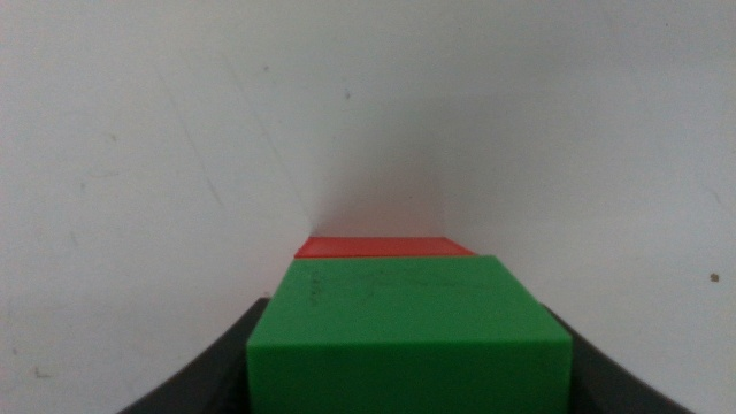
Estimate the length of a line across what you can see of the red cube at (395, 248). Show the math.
Physical size ≈ 5.7 cm
Edge pixels: (300, 248), (466, 248)
Size in the image = 466 − 300 = 166 px
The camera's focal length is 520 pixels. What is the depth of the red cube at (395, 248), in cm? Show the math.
Depth = focal length × physical size / size in the image = 520 × 5.7 / 166 = 17.9 cm
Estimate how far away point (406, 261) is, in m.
0.127
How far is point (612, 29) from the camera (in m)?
0.183
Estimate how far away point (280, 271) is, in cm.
18.3
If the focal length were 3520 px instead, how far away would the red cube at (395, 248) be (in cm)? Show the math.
Depth = focal length × physical size / size in the image = 3520 × 5.7 / 166 = 120.9 cm
